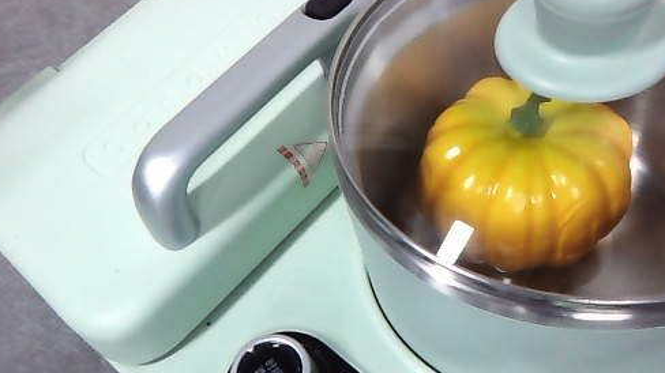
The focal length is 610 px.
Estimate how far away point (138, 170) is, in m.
0.243
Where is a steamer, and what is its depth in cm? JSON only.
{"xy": [551, 332], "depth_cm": 16.9}
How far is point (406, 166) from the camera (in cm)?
25.3
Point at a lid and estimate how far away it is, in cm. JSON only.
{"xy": [589, 12], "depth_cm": 15.7}
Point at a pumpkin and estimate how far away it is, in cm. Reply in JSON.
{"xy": [526, 180], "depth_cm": 22.6}
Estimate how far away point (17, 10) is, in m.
0.550
